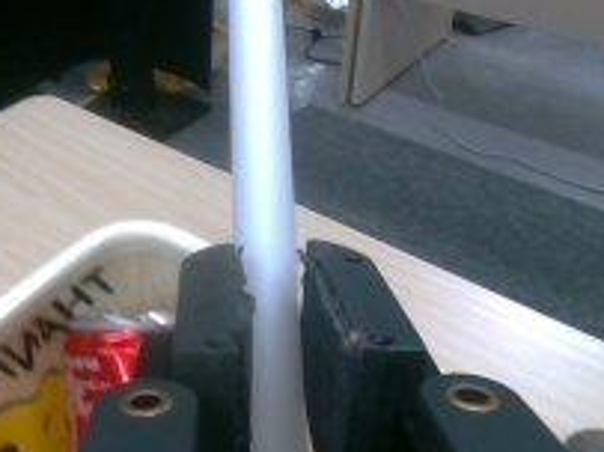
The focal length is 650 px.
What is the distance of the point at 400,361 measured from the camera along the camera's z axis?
7.5cm

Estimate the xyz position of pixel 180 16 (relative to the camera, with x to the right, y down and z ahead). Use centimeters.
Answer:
(-31.7, -54.0, 165.6)

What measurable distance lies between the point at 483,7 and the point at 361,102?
0.43m

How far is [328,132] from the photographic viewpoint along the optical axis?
1767 mm

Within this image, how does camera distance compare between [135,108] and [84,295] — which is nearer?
[84,295]

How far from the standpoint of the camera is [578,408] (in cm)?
37.6

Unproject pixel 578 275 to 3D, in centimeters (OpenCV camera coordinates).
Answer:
(56.0, 10.3, 141.5)

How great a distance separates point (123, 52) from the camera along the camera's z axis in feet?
5.23

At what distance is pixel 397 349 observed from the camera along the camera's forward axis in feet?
0.25

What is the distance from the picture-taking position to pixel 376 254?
0.46 meters

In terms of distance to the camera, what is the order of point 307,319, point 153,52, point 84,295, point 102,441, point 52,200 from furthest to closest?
1. point 153,52
2. point 52,200
3. point 84,295
4. point 307,319
5. point 102,441

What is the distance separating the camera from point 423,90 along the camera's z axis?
1962 millimetres

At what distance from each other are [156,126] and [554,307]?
1064 millimetres

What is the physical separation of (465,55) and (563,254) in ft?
2.99

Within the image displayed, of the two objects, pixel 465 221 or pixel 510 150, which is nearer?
pixel 465 221

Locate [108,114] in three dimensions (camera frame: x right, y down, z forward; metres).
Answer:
(-0.526, -0.304, 1.714)

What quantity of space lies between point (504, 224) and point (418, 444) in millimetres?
1517

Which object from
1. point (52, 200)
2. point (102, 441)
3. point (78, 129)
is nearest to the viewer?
point (102, 441)

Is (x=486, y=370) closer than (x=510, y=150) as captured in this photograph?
Yes

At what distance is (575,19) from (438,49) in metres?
0.70

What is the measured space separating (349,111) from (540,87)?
0.58 meters

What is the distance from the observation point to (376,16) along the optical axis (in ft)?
5.75

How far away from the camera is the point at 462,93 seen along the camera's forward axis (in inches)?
77.18
